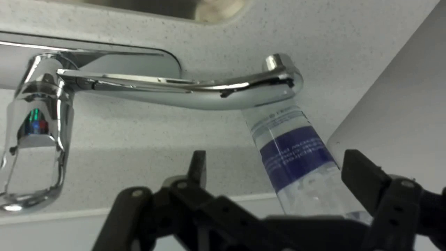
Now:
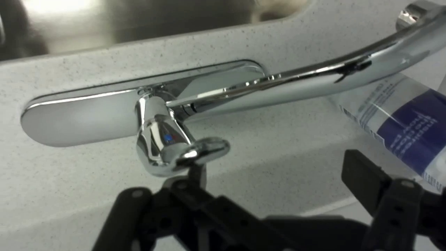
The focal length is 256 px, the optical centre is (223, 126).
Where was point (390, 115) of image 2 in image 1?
[274, 138]
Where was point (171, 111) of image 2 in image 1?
[61, 81]
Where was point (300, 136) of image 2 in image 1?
[209, 132]
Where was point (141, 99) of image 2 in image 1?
[38, 57]
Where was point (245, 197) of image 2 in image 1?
[138, 175]
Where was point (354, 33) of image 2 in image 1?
hidden
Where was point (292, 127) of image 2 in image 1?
[203, 123]
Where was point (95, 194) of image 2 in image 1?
out of view
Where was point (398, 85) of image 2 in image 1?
[291, 114]
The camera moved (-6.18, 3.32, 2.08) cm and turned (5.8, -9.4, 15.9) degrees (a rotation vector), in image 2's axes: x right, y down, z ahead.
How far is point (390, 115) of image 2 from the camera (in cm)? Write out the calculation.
Same point in image 1: (274, 138)
Lens distortion: small
Corrected for the turn = (274, 138) rotated by (-5.8, 9.4, -15.9) degrees = (325, 144)
Shift in x = 325 - 390 = -65 px
Pixels from centre = 325 - 223 = 102 px
Depth = (focal length * move right - pixels from centre * move ahead) / shift = (256 * (-6.18) - 102 * 2.08) / (-65) = (-1582.08 - 212.16) / (-65) = -1794.24 / (-65) = 27.6 cm
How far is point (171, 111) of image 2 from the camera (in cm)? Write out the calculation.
Same point in image 1: (61, 81)
Lens distortion: small
Corrected for the turn = (61, 81) rotated by (-5.8, 9.4, -15.9) degrees = (113, 146)
Shift in x = 113 - 171 = -58 px
Pixels from centre = 113 - 223 = -110 px
Depth = (focal length * move right - pixels from centre * move ahead) / shift = (256 * (-6.18) - (-110) * 2.08) / (-58) = (-1582.08 - (-228.8)) / (-58) = -1353.28 / (-58) = 23.3 cm
